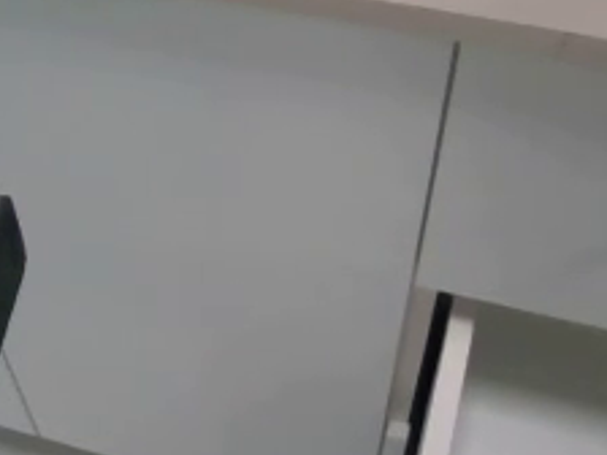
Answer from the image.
Judging by depth only, is pixel <589, 12> nearer to the viewer than pixel <367, 236>? (Y/N)
Y

Does pixel <516, 9> or pixel <529, 199> sit farther from the camera?
Pixel <529, 199>

farther from camera: pixel <55, 204> than pixel <74, 79>? (Y/N)
Y

What's the camera depth reading for pixel <372, 161> in millimeters?
~556 mm

What is the Euclidean distance between pixel <55, 204> and pixel <516, 9> in millimeters?
~378 mm

Kindly provide the distance between pixel <589, 12> and pixel <372, 161>. Give it in millimeters.
~160 mm

Find the real distance, not the image one, between pixel <367, 236> and pixel <74, 79>. Give it in millimeters.
~219 mm

